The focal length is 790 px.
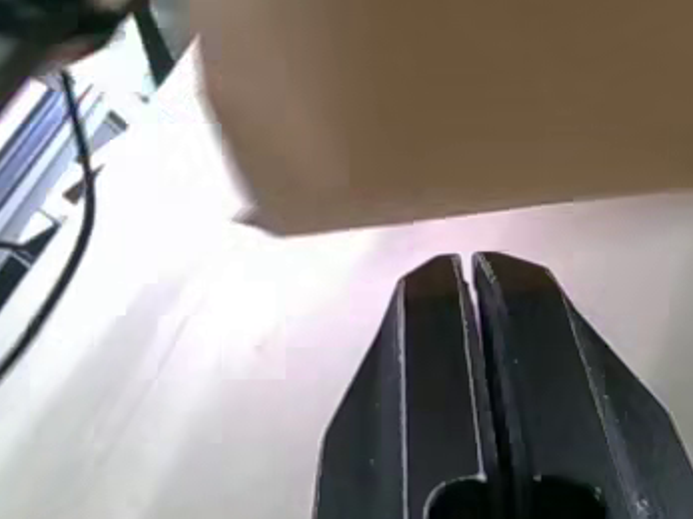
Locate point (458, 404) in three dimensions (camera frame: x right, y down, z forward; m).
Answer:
(0.010, 0.012, 0.068)

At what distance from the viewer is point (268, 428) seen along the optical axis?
0.28 meters

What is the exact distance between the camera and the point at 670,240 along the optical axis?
196 millimetres

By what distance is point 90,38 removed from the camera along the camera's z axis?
23.5 cm

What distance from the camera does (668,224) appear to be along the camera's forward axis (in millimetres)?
198

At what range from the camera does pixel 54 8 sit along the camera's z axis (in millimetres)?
224

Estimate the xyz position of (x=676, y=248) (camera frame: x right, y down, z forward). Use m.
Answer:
(0.083, -0.003, 0.193)

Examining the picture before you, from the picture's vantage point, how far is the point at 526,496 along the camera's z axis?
62mm

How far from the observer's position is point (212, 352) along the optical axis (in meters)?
0.35

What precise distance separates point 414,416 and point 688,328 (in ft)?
0.44

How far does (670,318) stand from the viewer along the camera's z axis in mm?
184

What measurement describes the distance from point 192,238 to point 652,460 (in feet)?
1.34

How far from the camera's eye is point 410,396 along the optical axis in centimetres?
6.9

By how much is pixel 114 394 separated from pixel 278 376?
0.446ft

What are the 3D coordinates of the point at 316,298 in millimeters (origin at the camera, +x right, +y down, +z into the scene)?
(-11, 15, 315)
